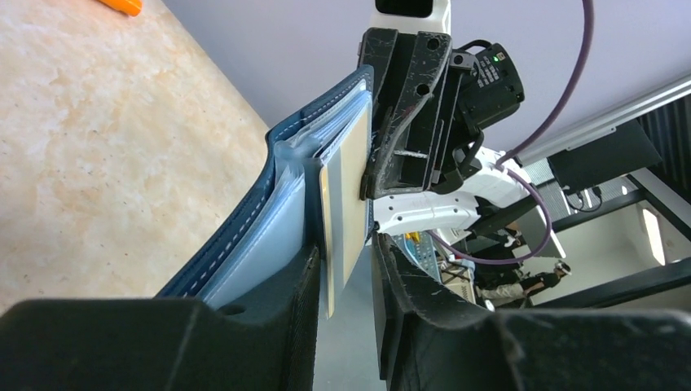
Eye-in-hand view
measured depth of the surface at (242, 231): 0.091 meters
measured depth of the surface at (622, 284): 3.683 meters
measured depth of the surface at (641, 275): 3.661 meters
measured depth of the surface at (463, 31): 0.629 meters
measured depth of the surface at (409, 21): 0.239 meters
